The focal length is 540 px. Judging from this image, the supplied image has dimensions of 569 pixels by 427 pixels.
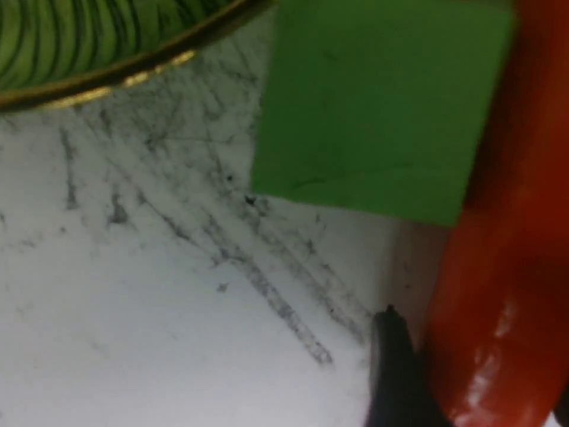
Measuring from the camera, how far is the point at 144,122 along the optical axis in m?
0.121

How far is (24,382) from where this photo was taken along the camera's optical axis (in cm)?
13.8

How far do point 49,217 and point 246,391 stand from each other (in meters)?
0.064

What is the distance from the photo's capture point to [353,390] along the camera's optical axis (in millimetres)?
132

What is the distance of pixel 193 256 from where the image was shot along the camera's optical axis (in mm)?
127

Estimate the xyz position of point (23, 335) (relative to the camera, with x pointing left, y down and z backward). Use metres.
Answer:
(0.066, 0.031, -0.135)

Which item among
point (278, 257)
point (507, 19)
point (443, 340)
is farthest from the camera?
point (278, 257)

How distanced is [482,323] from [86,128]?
0.093 metres

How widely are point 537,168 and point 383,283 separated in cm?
4.8

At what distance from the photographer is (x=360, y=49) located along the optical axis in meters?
0.085

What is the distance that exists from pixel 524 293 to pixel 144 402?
0.095 m

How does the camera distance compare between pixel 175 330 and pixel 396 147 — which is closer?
pixel 396 147

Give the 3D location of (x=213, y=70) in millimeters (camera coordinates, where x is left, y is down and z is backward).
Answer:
(15, -31, -116)

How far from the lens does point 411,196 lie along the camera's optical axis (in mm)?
88

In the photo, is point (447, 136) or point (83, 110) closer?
point (447, 136)

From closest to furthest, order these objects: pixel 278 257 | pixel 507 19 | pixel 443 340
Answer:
pixel 507 19
pixel 443 340
pixel 278 257

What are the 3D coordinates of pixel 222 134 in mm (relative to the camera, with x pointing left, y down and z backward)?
(14, -18, -120)

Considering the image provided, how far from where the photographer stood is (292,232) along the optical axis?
12.4 cm

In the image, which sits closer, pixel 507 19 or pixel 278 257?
pixel 507 19

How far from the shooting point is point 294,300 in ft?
0.419

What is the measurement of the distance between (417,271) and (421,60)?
0.179 ft

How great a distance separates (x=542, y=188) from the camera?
8.7cm

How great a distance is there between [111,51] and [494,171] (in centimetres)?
6.8
